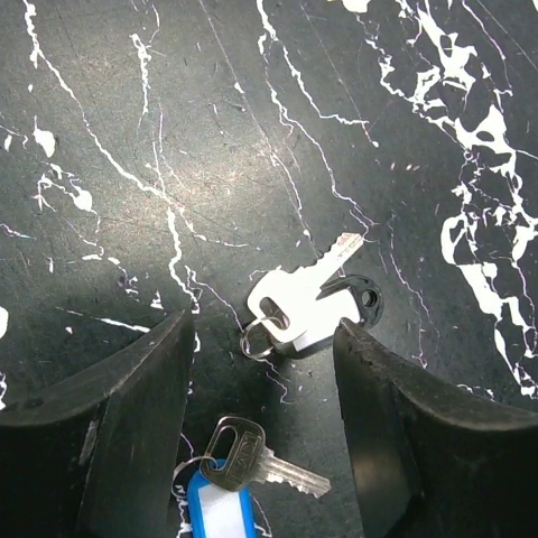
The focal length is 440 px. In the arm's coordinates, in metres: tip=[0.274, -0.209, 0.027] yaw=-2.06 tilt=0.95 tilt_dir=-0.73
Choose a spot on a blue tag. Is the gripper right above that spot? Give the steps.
Blue tag: pixel (221, 515)
Going straight down, the gripper lands at: (251, 325)
Error right in the picture ≈ -0.010 m
Error up in the picture ≈ -0.066 m
Picture right, in the arm's axes = (cos(yaw), sin(yaw)) = (cos(-2.06), sin(-2.06)) = (-0.470, -0.883)
Picture up, in the arm's axes = (-sin(yaw), cos(yaw)) = (0.883, -0.470)
Move = error right × picture right + error up × picture up = -0.010 × (-0.470, -0.883) + (-0.066) × (0.883, -0.470) = (-0.054, 0.040) m
New position = tip + move = (0.274, -0.209) + (-0.054, 0.040) = (0.220, -0.169) m
Distance to move = √((-0.054)² + 0.040²) = 0.067 m
Lined up (within 0.02 m)? 0.067 ≥ 0.02, so no
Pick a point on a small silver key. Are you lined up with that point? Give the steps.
Small silver key: pixel (250, 462)
Going straight down, the gripper lands at: (251, 325)
Error right in the picture ≈ 0.000 m
Error up in the picture ≈ -0.050 m
Picture right, in the arm's axes = (cos(yaw), sin(yaw)) = (cos(-2.06), sin(-2.06)) = (-0.470, -0.883)
Picture up, in the arm's axes = (-sin(yaw), cos(yaw)) = (0.883, -0.470)
Move = error right × picture right + error up × picture up = 0.000 × (-0.470, -0.883) + (-0.050) × (0.883, -0.470) = (-0.044, 0.024) m
New position = tip + move = (0.274, -0.209) + (-0.044, 0.024) = (0.230, -0.185) m
Distance to move = √((-0.044)² + 0.024²) = 0.050 m
Lined up (within 0.02 m)? 0.050 ≥ 0.02, so no
